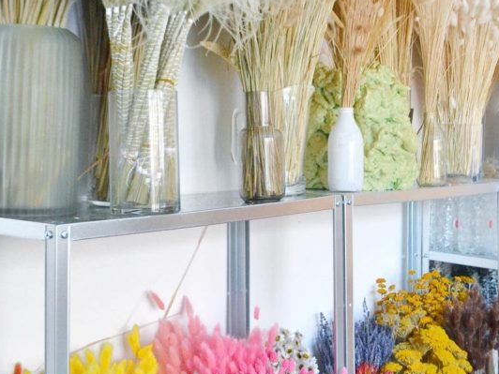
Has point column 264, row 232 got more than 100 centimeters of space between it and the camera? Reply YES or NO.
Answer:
YES.
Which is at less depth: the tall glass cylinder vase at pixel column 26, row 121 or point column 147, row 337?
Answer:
The tall glass cylinder vase at pixel column 26, row 121.
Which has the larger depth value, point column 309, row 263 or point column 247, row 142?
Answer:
Point column 309, row 263.
